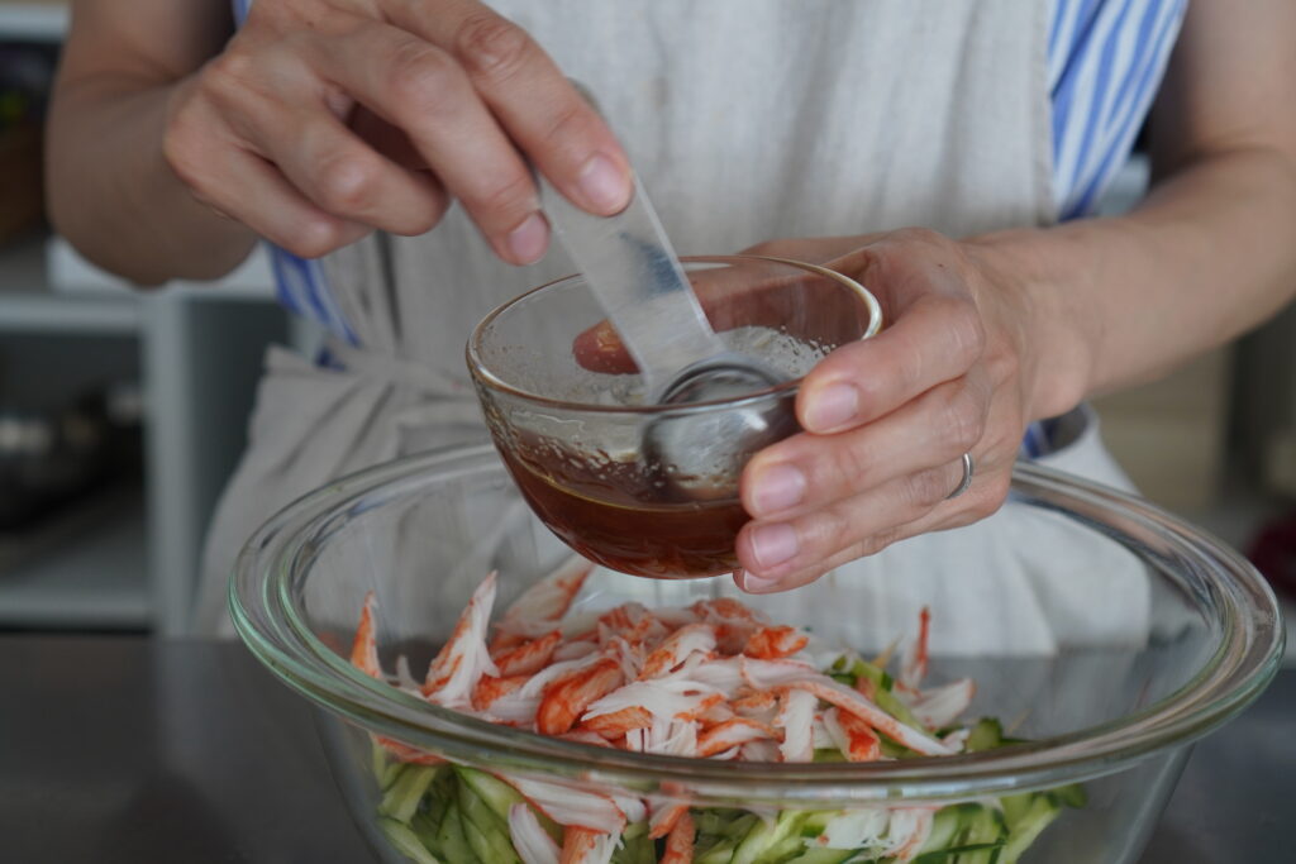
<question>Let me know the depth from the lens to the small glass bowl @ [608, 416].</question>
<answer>19.9 in</answer>
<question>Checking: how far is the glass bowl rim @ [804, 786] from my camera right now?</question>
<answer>18.9 in</answer>
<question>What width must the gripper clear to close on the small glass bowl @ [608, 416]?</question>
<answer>4.0 in</answer>
